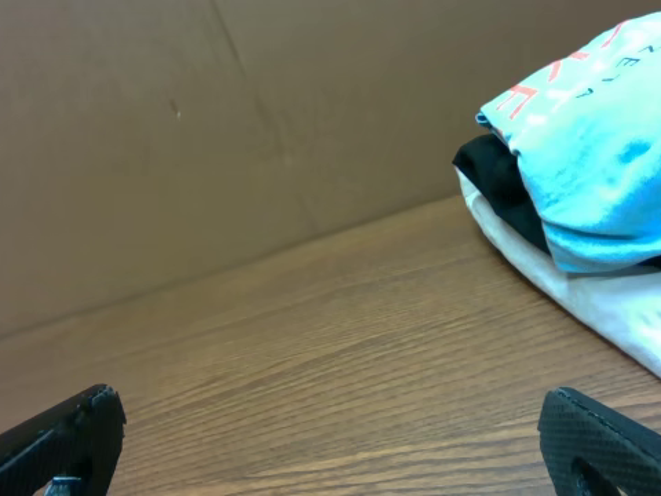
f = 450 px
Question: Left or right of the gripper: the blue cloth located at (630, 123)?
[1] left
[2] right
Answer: [2]

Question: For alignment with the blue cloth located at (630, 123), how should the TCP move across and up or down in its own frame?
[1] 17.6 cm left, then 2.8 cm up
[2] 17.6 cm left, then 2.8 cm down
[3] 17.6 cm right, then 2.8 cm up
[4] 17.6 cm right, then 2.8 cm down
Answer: [3]

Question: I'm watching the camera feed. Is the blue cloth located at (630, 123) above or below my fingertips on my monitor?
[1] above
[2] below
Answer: [1]

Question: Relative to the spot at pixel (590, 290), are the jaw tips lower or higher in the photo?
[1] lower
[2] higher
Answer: [1]

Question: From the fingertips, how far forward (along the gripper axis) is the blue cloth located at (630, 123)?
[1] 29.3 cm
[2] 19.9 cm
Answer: [2]

